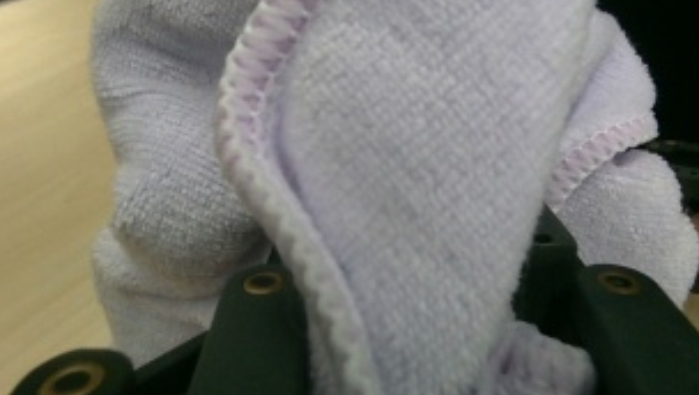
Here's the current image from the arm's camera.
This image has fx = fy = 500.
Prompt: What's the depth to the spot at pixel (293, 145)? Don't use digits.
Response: Seven centimetres.

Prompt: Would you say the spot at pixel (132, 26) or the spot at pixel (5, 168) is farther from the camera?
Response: The spot at pixel (5, 168).

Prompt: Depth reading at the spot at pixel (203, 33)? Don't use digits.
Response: Nine centimetres.

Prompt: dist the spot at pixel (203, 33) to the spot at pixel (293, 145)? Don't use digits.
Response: Four centimetres.

